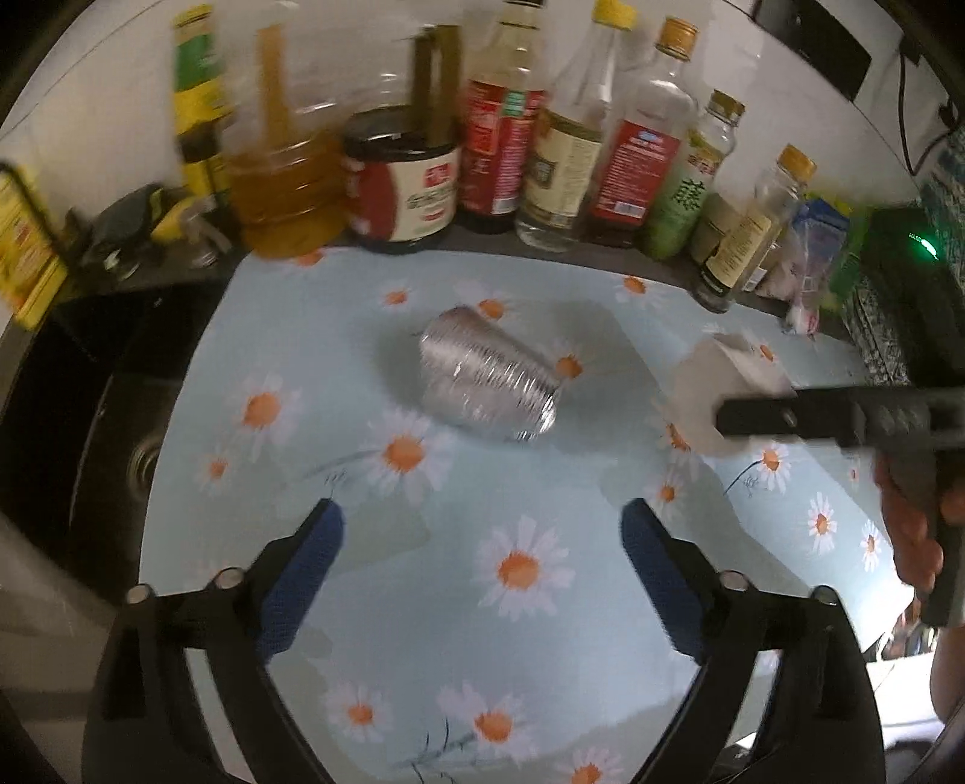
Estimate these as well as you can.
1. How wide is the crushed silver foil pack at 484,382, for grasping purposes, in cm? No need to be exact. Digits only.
6
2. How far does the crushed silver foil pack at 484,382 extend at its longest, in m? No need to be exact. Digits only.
0.09
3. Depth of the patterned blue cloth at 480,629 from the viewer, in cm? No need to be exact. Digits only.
18
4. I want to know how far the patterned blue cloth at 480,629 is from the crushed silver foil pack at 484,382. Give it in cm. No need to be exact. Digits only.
14
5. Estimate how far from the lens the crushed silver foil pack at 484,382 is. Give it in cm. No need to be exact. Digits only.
20
